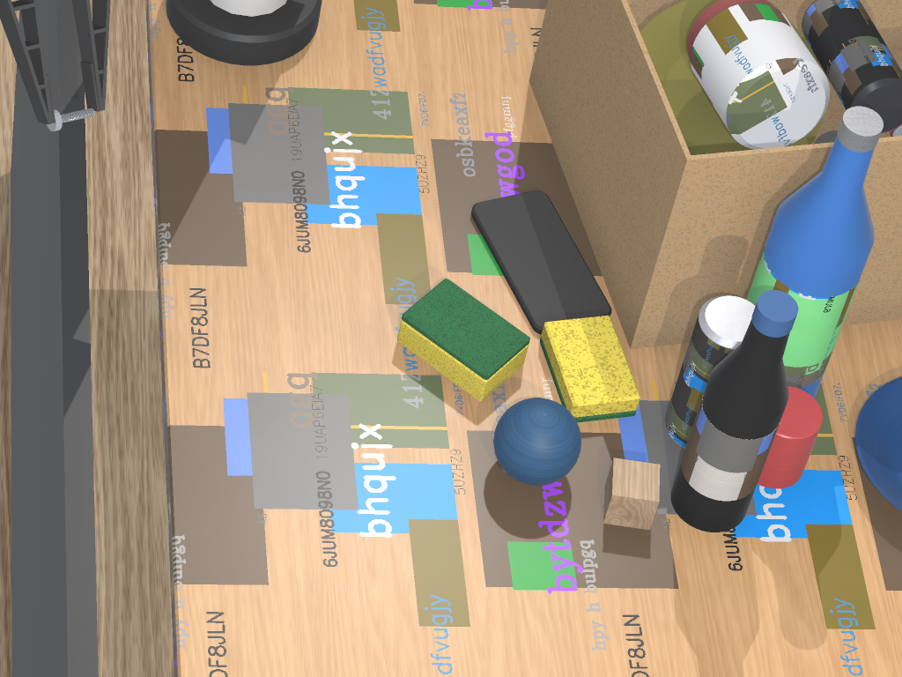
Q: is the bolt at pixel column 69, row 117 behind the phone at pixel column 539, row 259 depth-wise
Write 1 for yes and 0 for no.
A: 0
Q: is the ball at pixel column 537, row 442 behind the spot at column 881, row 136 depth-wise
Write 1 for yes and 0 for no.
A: 0
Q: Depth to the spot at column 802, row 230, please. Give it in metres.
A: 2.25 meters.
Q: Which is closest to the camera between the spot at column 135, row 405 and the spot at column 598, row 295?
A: The spot at column 598, row 295.
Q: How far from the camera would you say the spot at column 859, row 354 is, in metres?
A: 2.45 meters.
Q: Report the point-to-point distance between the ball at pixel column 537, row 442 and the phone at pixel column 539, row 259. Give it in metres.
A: 0.24 meters.
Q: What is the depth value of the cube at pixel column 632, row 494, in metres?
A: 2.28 meters.
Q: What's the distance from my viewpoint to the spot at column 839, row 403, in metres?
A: 2.42 meters.
